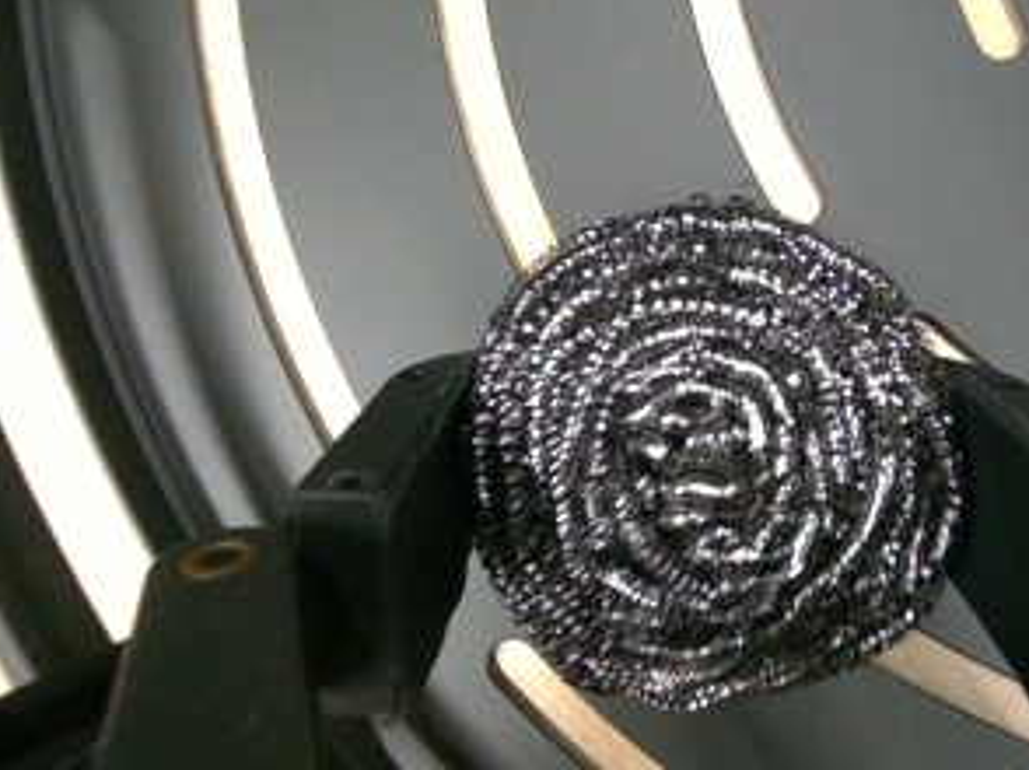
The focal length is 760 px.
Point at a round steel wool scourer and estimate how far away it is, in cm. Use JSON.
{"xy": [722, 488], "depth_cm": 7.6}
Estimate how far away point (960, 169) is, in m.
0.120
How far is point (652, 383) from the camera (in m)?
0.077
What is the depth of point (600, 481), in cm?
7.7
